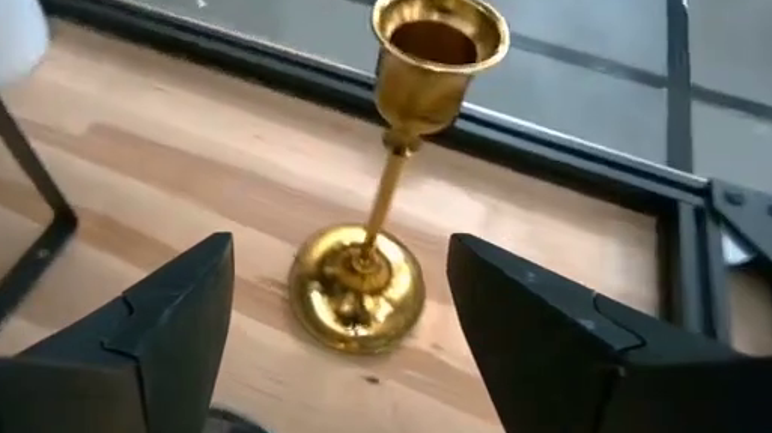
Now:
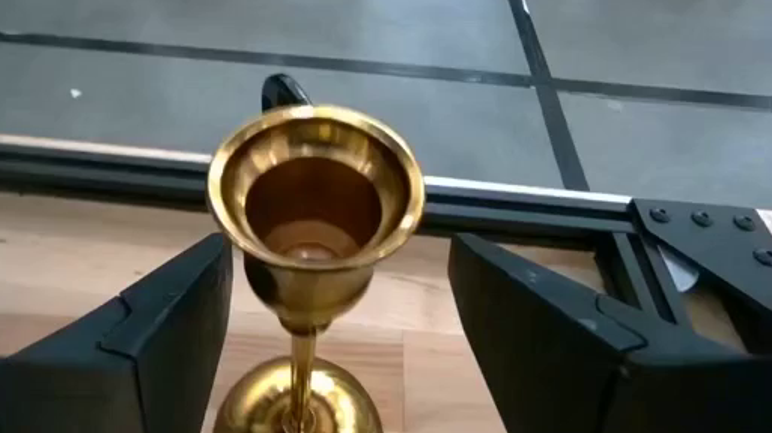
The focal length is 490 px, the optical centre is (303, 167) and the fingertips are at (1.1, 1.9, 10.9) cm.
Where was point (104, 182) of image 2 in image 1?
[243, 61]
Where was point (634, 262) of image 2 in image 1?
[691, 231]
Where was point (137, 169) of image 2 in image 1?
[270, 56]
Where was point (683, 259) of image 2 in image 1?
[743, 239]
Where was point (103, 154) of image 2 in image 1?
[245, 39]
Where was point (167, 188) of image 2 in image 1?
[290, 76]
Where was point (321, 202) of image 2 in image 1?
[436, 53]
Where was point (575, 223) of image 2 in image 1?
[648, 186]
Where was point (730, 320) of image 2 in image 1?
[770, 303]
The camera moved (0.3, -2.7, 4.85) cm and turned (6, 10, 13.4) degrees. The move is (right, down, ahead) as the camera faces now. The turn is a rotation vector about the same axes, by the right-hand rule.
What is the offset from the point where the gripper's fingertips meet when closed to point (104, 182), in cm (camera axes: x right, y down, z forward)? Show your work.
Match in image 1: (243, 61)
Lens distortion: small
Without the rotation = (243, 61) rotated by (-6, -10, -13.4) degrees = (138, 137)
Disparity in y = 137 - 182 = -45 px
Pixels from centre = 137 - 167 = -30 px
Depth = (focal length * move down - pixels from centre * move ahead) / disparity = (490 * (-2.7) - (-30) * 4.85) / (-45) = (-1323 - (-145.5)) / (-45) = -1177.5 / (-45) = 26.2 cm
Right of the camera = (x - centre x) * depth / focal length = (104 - 303) * 26.2 / 490 = -10.6 cm
Down from the camera = (y - centre y) * depth / focal length = (182 - 167) * 26.2 / 490 = 0.8 cm
Offset = (right, down, depth) - fingertips = (-10.6, 0.8, 26.2) - (1.1, 1.9, 10.9) = (-11.7, -1.1, 15.3) cm
Is that point where the fingertips would close? no
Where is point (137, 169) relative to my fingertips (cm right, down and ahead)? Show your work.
Match in image 1: (270, 56)
Lens distortion: small
Without the rotation = (270, 56) rotated by (-6, -10, -13.4) degrees = (165, 127)
Disparity in y = 127 - 169 = -42 px
Pixels from centre = 127 - 167 = -40 px
Depth = (focal length * move down - pixels from centre * move ahead) / disparity = (490 * (-2.7) - (-40) * 4.85) / (-42) = (-1323 - (-194)) / (-42) = -1129 / (-42) = 26.9 cm
Right of the camera = (x - centre x) * depth / focal length = (137 - 303) * 26.9 / 490 = -9.1 cm
Down from the camera = (y - centre y) * depth / focal length = (169 - 167) * 26.9 / 490 = 0.1 cm
Offset = (right, down, depth) - fingertips = (-9.1, 0.1, 26.9) - (1.1, 1.9, 10.9) = (-10.2, -1.8, 16.0) cm
Is that point where the fingertips would close? no
